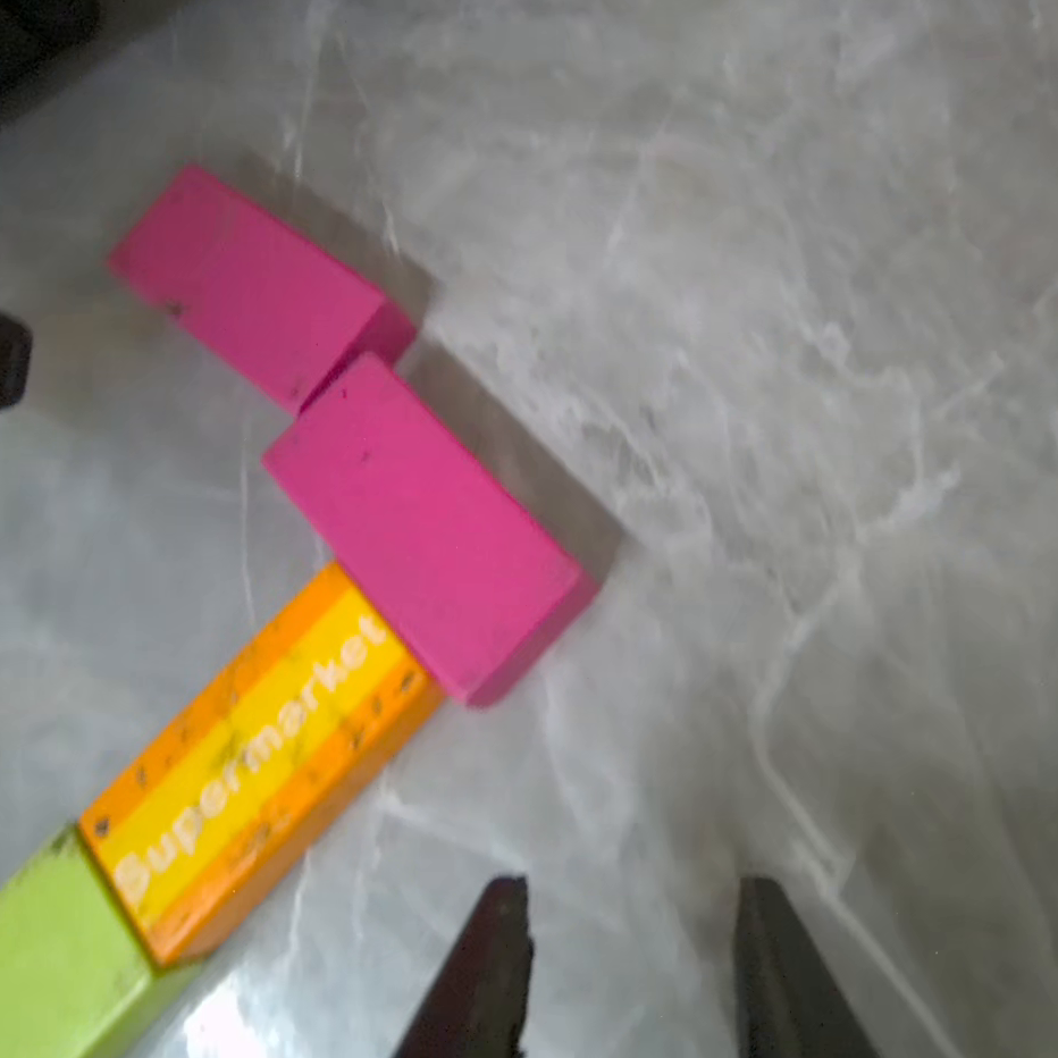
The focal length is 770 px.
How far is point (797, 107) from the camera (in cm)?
16.7
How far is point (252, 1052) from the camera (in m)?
0.127
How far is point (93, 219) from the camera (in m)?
0.183
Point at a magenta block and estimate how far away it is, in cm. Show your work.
Location: (248, 285)
Edges: (217, 355), (306, 241)
Size in the image = sqrt((306 - 217)**2 + (355 - 241)**2) = 145 px
Real size ~ 2.7 cm
Depth = focal length * real size / size in the image = 770 * 2.7 / 145 = 14.3 cm
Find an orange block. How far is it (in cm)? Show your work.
Location: (202, 824)
Edges: (187, 705), (319, 833)
Size in the image = sqrt((319 - 187)**2 + (833 - 705)**2) = 184 px
Real size ~ 3.1 cm
Depth = focal length * real size / size in the image = 770 * 3.1 / 184 = 13.0 cm
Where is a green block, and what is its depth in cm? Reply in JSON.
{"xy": [6, 1029], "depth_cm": 11.9}
